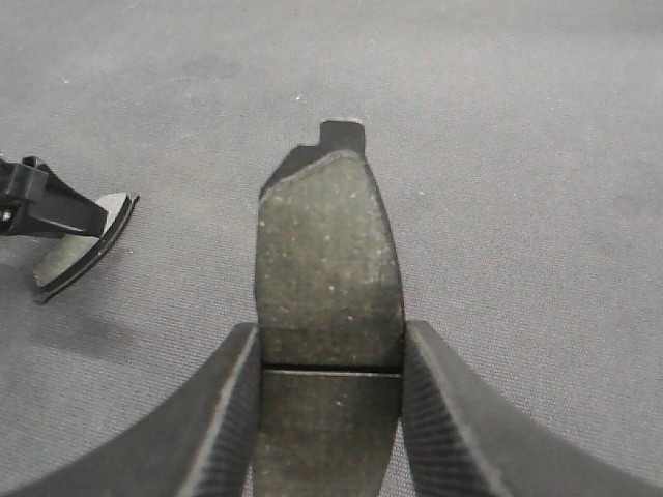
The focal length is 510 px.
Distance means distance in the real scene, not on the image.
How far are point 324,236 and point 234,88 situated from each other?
0.469 m

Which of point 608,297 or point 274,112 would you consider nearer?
point 608,297

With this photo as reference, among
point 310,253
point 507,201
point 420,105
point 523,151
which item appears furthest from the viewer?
point 420,105

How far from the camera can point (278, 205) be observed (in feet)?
0.375

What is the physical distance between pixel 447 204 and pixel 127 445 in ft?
1.194

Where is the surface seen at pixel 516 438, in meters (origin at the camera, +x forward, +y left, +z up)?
(0.074, -0.026, -0.030)

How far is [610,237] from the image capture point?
376 millimetres

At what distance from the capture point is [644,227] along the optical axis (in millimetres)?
378

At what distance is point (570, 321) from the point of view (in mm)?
337

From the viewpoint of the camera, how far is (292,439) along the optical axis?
0.394 ft

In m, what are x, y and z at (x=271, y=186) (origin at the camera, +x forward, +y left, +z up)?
(0.116, 0.013, 0.010)

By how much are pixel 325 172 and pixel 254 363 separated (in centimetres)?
4.5

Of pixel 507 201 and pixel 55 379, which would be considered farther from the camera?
pixel 507 201

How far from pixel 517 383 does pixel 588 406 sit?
0.040 meters

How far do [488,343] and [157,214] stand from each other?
28.3cm

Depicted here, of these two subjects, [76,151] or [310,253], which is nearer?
[310,253]

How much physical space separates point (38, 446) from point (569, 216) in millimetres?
396

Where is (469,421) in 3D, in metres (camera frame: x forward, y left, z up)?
(0.079, -0.021, -0.029)

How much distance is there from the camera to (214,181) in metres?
0.456

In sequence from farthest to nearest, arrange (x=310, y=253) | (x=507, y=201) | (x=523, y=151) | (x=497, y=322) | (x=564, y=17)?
(x=564, y=17) > (x=523, y=151) > (x=507, y=201) > (x=497, y=322) > (x=310, y=253)

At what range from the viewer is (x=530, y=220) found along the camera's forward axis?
0.394m

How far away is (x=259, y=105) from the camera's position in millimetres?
523

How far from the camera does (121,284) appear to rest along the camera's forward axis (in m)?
0.394
